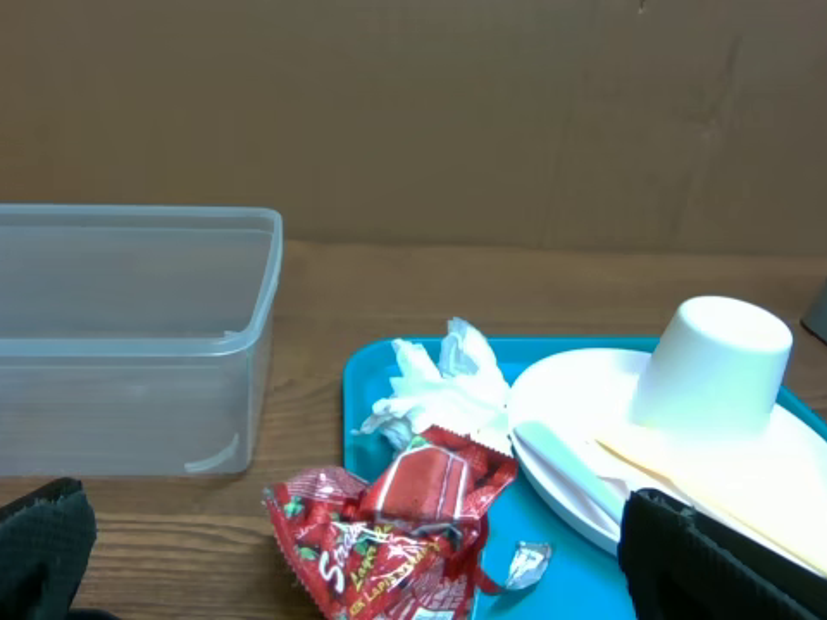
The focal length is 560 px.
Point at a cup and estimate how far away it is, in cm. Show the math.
Position in the image: (710, 379)
Edge pixels: (690, 438), (737, 300)
Span in the image = √((737 − 690)² + (438 − 300)²) = 146 px
Real span ≈ 8.6 cm
Depth = focal length × real span ÷ span in the image = 560 × 8.6 ÷ 146 = 33.0 cm
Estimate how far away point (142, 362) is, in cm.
26.1
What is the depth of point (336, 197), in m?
0.594
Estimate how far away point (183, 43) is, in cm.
51.7
